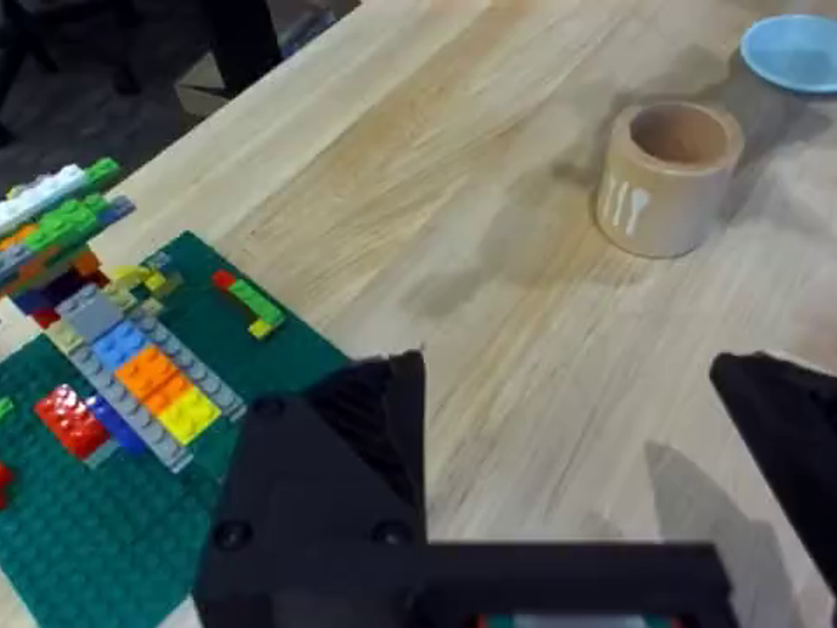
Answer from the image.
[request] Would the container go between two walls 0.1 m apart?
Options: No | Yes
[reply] Yes
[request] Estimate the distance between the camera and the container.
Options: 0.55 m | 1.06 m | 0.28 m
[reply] 0.28 m
